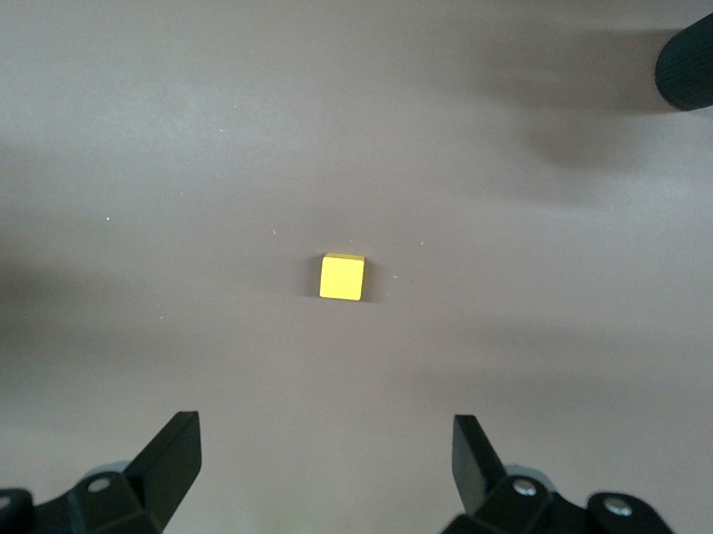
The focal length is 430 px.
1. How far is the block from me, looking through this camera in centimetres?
About 51.6 cm.
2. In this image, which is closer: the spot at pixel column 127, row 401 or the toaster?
There isn't a toaster in this view.
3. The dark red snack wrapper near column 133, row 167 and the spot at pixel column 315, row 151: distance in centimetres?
This photo doesn't show any dark red snack wrapper.
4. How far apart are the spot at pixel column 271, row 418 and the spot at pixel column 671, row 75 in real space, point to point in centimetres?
About 65.2 cm.
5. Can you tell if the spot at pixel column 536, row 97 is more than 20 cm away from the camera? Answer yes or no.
Yes.
